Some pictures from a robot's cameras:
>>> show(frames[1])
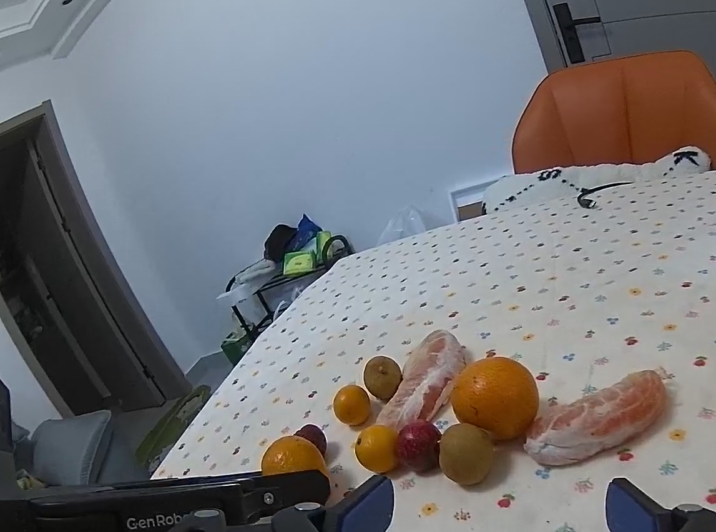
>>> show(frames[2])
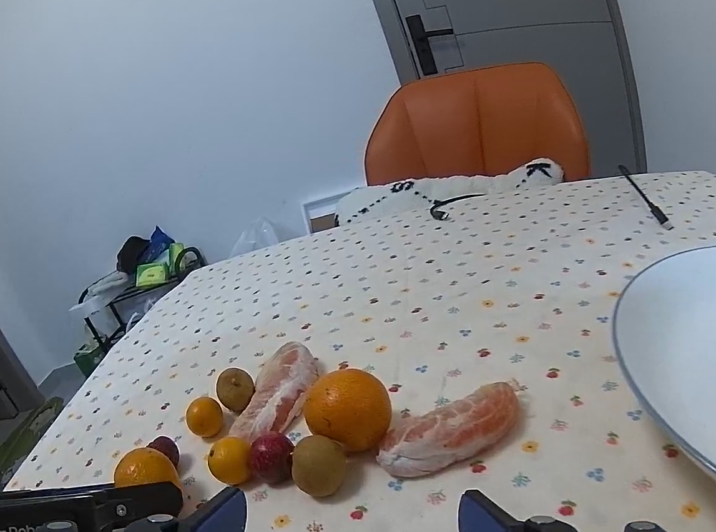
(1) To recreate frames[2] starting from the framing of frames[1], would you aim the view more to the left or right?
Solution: Right
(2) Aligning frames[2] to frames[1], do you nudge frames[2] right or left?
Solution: Right
